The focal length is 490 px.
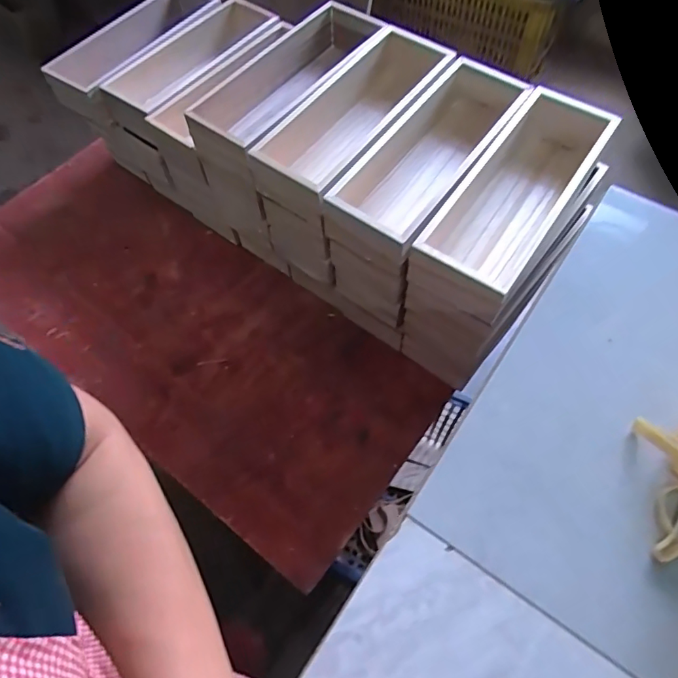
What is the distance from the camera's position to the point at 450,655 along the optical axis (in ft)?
1.073

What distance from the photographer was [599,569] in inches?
13.78

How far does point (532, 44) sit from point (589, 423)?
4.590 ft

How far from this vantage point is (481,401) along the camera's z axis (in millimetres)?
408

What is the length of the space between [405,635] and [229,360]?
0.454 meters

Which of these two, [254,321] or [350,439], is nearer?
[350,439]

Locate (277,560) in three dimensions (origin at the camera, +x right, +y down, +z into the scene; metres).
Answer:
(-0.072, 0.260, 0.575)

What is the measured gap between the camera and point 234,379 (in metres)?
0.688

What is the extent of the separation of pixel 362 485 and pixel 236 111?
504 mm

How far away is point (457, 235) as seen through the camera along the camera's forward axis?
54.5 centimetres

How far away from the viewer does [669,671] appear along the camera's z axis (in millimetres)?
319

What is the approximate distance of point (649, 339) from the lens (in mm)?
425

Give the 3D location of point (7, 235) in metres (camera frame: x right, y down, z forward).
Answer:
(-0.578, -0.181, 0.855)

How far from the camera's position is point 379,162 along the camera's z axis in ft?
1.835

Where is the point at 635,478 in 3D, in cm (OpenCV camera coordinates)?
(22.8, 10.8, 37.7)

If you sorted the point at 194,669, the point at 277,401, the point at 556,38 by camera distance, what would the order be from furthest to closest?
the point at 556,38
the point at 277,401
the point at 194,669

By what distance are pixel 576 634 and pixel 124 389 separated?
0.584m

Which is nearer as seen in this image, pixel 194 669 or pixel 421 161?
pixel 194 669

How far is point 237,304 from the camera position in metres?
0.744

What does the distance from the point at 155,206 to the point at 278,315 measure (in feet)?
1.021

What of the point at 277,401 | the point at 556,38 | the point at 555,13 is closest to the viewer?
the point at 277,401

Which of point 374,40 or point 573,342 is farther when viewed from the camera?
point 374,40

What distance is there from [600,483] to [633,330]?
0.141 m
